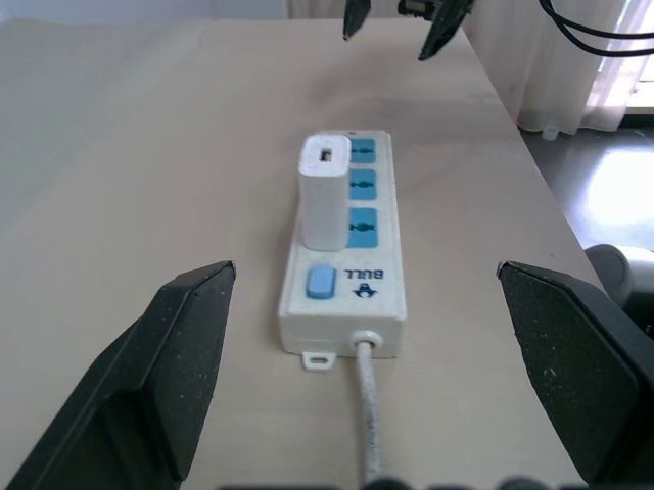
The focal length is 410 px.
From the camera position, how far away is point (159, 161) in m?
0.35

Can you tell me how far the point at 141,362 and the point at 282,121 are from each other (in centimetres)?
35.9

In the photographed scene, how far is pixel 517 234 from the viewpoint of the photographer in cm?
26.7

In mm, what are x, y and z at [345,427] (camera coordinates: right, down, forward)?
(8, 80, 178)

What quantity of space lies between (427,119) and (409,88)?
0.240ft

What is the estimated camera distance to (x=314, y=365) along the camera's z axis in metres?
0.19

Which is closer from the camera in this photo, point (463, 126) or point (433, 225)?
point (433, 225)

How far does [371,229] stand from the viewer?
0.721 ft

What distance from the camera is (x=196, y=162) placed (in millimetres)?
343

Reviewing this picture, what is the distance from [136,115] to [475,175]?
1.112ft

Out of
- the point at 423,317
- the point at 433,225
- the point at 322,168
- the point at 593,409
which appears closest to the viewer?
the point at 593,409

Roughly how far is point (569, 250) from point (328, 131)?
0.23 m

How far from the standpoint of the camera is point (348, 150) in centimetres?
18.6

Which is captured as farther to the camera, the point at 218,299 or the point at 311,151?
the point at 311,151

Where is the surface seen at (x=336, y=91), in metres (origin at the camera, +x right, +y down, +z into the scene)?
(0.010, -0.171, 0.440)

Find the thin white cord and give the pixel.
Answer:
(368, 409)

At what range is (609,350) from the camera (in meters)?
0.06

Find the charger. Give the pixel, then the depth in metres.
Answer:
[322,191], 0.179 metres

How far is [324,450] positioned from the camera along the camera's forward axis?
17.0 cm
